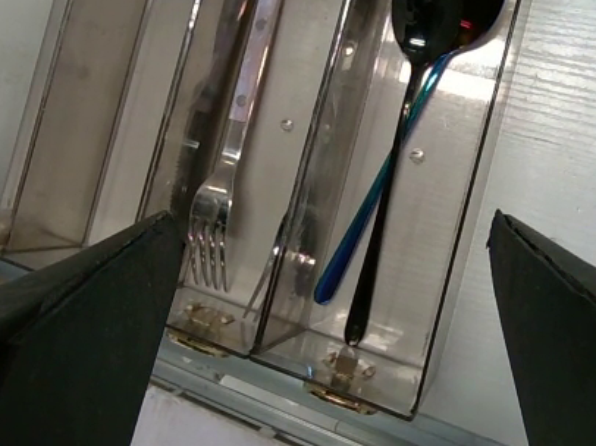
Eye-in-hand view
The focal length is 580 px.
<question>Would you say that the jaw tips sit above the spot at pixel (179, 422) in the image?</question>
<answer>Yes.</answer>
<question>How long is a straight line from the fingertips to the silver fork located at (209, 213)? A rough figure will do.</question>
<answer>20 centimeters.</answer>
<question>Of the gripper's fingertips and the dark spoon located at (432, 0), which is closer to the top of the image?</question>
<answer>The dark spoon located at (432, 0).</answer>
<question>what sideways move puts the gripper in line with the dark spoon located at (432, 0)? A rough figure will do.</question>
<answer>Right: 4 centimeters.</answer>
